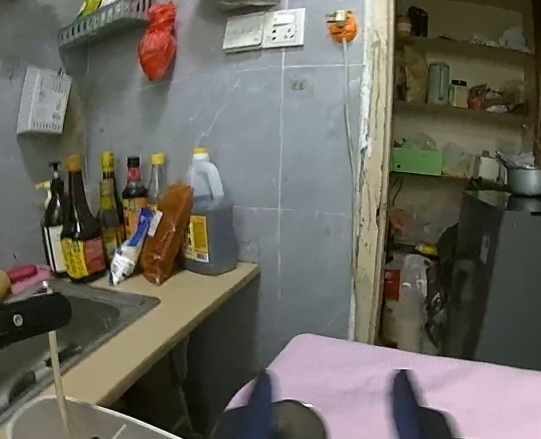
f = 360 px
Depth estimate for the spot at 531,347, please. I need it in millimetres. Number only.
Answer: 900
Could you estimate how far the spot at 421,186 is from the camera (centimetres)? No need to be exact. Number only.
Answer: 177
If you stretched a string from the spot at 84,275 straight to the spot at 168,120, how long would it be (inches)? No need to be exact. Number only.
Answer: 15
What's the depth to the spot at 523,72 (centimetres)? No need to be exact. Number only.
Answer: 153
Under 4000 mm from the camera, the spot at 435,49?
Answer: Yes.
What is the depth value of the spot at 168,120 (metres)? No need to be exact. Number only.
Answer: 0.79
